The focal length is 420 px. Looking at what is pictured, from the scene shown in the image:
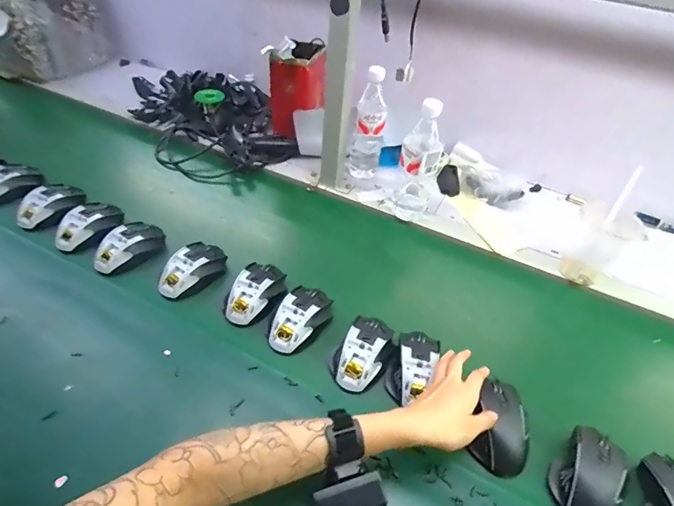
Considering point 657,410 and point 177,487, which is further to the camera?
point 657,410

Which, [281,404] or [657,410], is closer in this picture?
[281,404]

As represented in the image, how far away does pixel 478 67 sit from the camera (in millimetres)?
834

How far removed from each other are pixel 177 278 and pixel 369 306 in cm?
36.1

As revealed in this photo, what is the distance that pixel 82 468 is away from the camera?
46.4 cm

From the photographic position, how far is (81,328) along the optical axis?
59.2 centimetres

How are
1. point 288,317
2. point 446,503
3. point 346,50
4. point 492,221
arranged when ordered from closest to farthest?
point 446,503
point 288,317
point 346,50
point 492,221

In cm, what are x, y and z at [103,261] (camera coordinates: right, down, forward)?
(-37.0, 1.3, 66.9)

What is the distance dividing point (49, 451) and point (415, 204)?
66.2cm

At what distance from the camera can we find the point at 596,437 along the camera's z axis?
1.691 ft

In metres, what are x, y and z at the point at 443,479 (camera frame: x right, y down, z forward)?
(0.121, 0.257, 0.480)

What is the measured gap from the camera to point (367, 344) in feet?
1.876

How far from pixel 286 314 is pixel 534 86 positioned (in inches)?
26.44

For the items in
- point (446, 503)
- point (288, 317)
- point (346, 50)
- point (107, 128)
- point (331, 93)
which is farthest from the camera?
point (107, 128)

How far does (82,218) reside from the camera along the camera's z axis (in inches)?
28.19

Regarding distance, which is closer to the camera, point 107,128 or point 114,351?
point 114,351

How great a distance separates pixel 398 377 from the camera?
55.4cm

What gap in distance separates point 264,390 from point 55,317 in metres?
0.327

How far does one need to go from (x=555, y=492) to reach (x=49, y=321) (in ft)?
2.258

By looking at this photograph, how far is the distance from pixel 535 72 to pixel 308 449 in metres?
0.801

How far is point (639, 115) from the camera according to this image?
2.623ft

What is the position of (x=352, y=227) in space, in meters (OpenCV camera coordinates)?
(0.030, -0.050, 0.820)

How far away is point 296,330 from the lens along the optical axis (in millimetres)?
593
